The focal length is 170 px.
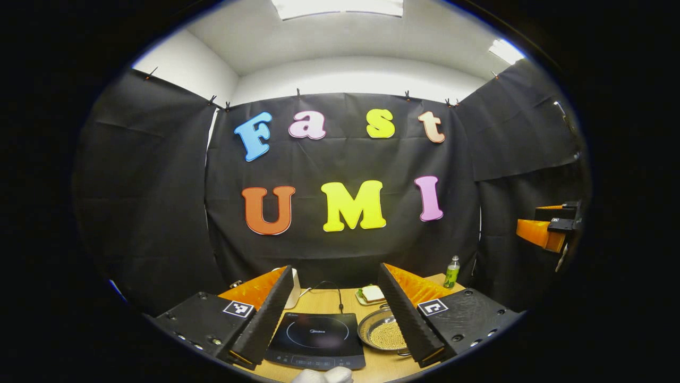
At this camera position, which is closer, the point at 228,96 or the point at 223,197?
the point at 223,197

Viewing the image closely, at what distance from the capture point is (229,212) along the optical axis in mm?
810

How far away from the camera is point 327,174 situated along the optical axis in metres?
0.913

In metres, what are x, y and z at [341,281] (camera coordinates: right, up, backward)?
(0.013, -0.545, -0.811)

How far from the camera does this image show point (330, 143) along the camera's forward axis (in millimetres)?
935

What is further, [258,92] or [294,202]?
[258,92]

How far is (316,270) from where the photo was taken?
0.814 m

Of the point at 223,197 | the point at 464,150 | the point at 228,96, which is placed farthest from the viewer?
the point at 228,96

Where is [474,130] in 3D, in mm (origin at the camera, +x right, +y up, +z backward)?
(984, 519, -860)

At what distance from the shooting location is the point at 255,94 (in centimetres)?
108.9

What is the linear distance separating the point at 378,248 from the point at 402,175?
48.2 centimetres

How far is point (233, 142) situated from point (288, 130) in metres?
0.372

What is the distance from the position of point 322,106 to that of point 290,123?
245mm

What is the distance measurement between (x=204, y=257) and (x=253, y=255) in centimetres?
31.0

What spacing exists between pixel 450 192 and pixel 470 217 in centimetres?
24.5

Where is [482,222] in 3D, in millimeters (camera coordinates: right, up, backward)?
(948, -219, -811)

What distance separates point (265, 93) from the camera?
107.9 cm

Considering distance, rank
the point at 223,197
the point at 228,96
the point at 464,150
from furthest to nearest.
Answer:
the point at 228,96 → the point at 464,150 → the point at 223,197

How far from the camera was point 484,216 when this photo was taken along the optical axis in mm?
797

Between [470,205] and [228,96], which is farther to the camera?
[228,96]

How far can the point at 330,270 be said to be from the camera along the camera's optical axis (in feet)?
2.687

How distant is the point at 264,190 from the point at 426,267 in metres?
1.058

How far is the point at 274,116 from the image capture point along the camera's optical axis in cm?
93.2
